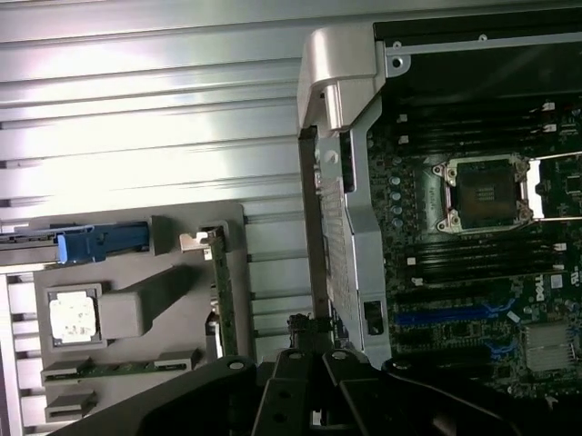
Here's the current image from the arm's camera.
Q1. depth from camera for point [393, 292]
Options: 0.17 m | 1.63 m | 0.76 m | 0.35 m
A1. 0.35 m

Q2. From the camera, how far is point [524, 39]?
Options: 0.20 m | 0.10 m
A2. 0.20 m

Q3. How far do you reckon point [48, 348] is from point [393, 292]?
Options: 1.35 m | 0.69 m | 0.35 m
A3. 0.35 m

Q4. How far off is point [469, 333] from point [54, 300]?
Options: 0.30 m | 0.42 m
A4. 0.42 m

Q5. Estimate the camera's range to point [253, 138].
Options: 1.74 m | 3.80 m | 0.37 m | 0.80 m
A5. 0.37 m

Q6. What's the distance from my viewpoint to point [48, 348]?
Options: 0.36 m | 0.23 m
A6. 0.36 m

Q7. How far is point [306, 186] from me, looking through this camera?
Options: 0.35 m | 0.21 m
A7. 0.35 m

